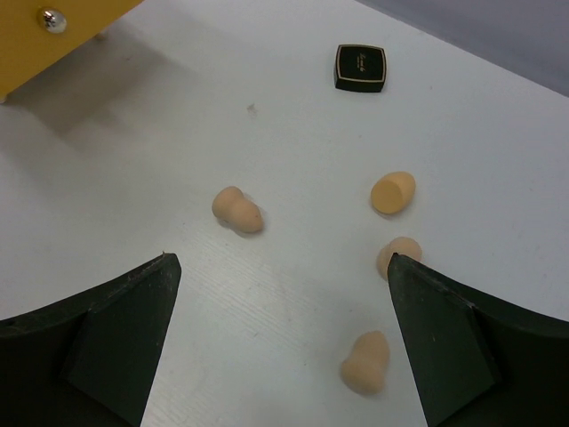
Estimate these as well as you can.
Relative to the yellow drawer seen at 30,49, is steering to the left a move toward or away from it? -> toward
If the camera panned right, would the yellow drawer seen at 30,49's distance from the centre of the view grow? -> yes
